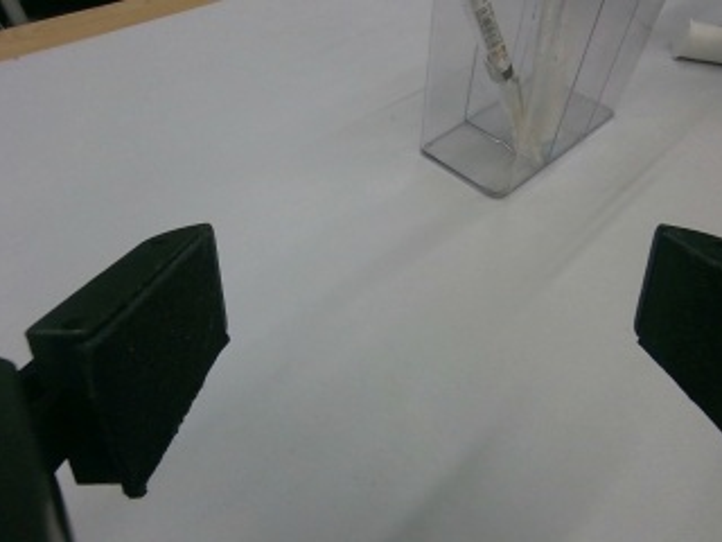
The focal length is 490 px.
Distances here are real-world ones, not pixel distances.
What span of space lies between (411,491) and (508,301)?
90 mm

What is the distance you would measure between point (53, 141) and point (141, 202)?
0.08 meters

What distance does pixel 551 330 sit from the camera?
7.79 inches

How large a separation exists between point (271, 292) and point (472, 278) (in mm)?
88

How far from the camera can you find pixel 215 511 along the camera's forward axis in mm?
157

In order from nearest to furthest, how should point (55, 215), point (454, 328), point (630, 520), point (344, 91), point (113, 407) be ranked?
1. point (113, 407)
2. point (630, 520)
3. point (454, 328)
4. point (55, 215)
5. point (344, 91)

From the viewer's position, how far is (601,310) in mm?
204

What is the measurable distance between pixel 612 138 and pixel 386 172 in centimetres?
14.2

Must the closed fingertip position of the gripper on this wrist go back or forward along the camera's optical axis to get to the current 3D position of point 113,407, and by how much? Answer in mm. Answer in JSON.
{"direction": "back", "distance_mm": 46}

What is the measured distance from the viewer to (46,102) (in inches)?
12.34

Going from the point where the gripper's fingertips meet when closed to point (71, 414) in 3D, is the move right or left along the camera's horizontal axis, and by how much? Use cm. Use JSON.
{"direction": "left", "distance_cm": 5.4}

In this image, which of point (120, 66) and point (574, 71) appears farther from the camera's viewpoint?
point (120, 66)

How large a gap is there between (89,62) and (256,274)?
234 mm

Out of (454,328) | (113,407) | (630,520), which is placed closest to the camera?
(113,407)

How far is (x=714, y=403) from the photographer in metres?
0.08

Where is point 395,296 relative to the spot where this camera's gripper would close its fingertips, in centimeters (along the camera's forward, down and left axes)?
(10.1, 0.9, 0.3)

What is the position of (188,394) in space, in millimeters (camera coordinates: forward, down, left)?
(81, 20, 28)

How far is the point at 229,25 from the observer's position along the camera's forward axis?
0.38 metres

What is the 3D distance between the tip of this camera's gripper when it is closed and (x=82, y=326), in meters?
0.07

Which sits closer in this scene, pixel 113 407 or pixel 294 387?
pixel 113 407

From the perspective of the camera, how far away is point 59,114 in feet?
1.00

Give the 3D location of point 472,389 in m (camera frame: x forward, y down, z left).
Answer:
(0.182, 0.045, -0.042)

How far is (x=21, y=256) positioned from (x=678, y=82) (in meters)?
0.41

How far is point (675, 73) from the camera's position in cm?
33.7

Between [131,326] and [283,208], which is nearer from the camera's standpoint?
[131,326]

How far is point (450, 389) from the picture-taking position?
182 mm

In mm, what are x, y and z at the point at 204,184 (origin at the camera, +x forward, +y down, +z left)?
(262, -45, 81)
